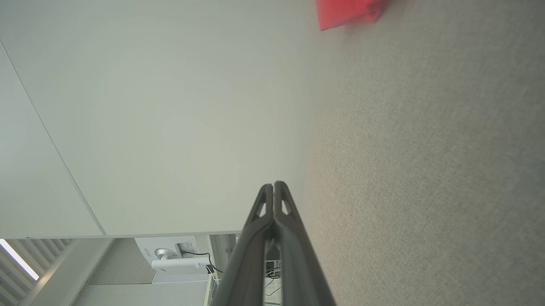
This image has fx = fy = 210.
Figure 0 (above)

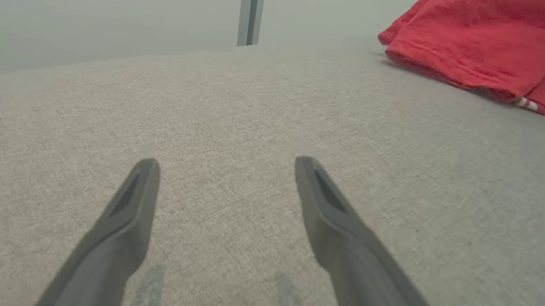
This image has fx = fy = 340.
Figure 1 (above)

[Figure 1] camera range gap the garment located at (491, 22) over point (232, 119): 13 cm
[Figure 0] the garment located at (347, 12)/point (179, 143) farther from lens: point (179, 143)
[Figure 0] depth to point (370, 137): 21 cm
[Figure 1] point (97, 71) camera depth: 28 cm
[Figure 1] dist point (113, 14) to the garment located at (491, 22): 55 cm
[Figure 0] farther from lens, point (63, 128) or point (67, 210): point (67, 210)
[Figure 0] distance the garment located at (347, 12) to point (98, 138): 78 cm
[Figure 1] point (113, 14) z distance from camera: 57 cm
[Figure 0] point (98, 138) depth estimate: 66 cm
